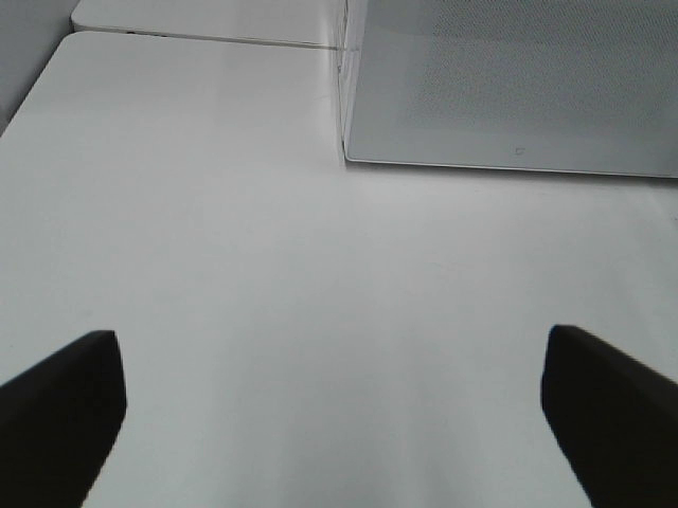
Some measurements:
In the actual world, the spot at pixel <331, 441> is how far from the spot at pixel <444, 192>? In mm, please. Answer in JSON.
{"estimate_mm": 280}

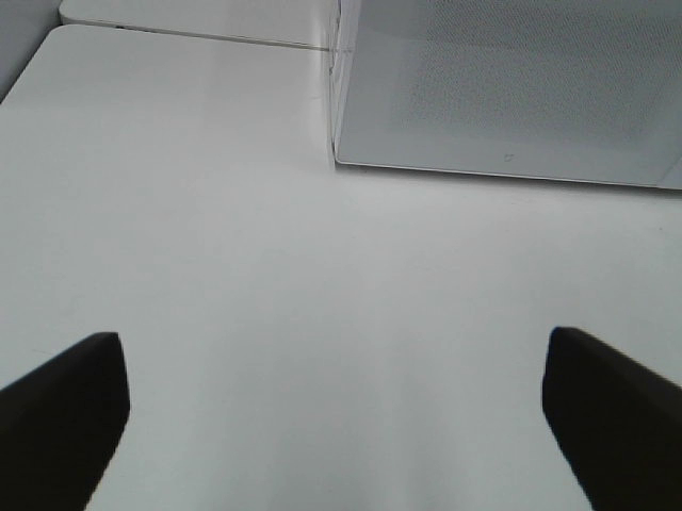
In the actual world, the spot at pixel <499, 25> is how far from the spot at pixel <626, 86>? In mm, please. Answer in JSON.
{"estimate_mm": 137}

